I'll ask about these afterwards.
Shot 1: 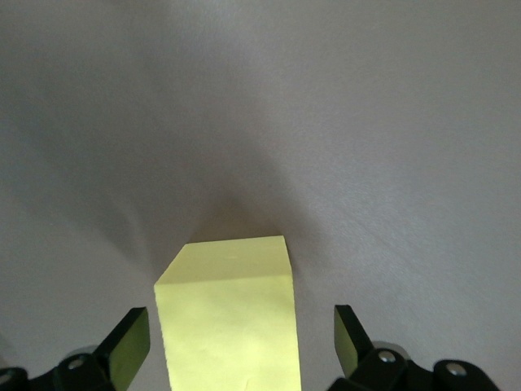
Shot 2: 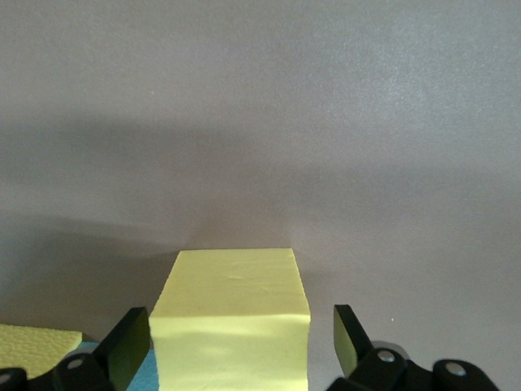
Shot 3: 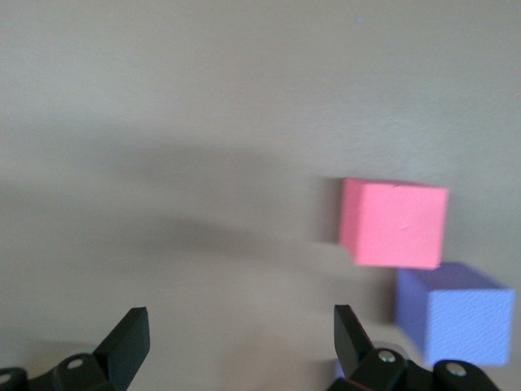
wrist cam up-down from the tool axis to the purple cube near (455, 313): down by 3.8 cm
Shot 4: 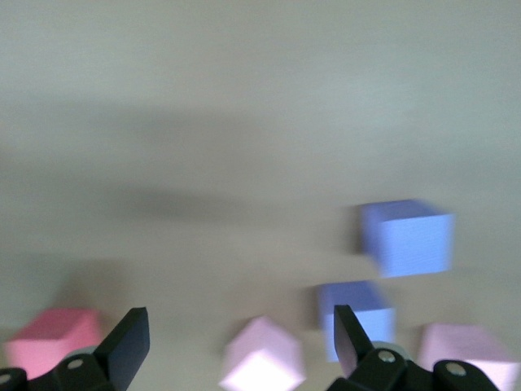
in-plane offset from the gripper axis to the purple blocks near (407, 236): right by 15.3 cm / up by 0.4 cm
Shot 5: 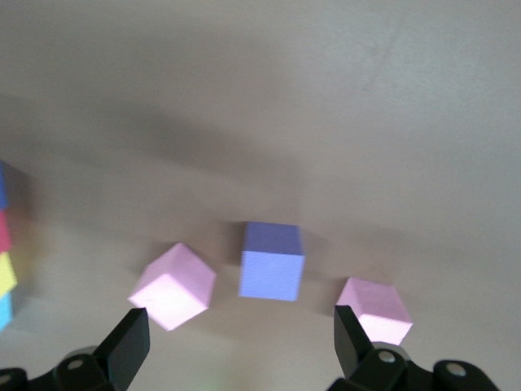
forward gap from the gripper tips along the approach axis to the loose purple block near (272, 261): 15.5 cm
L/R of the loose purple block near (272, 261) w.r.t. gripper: right
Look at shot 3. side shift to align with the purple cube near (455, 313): right by 16.0 cm
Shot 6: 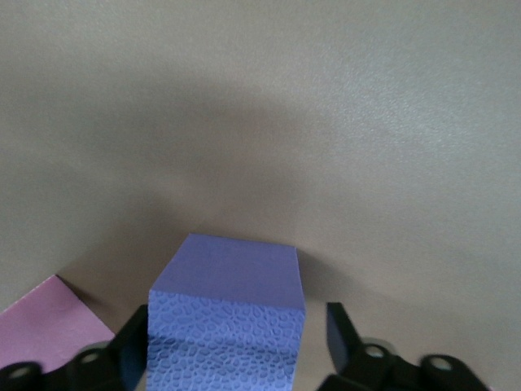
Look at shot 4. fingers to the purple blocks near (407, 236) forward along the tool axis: 14.2 cm
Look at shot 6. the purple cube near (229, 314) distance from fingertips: 4.4 cm
